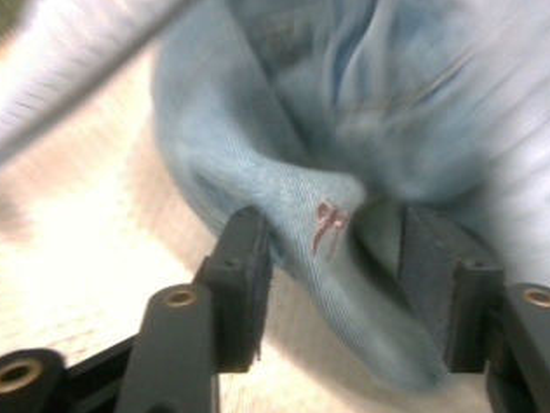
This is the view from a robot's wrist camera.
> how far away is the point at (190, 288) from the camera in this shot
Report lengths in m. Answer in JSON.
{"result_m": 0.072}
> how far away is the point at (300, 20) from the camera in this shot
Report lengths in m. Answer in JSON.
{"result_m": 0.120}
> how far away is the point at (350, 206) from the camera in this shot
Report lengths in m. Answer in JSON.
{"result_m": 0.102}
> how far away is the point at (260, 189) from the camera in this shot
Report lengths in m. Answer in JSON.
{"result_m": 0.100}
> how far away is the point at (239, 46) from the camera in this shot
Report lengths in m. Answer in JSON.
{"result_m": 0.126}
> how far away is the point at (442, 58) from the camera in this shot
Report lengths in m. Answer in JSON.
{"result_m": 0.102}
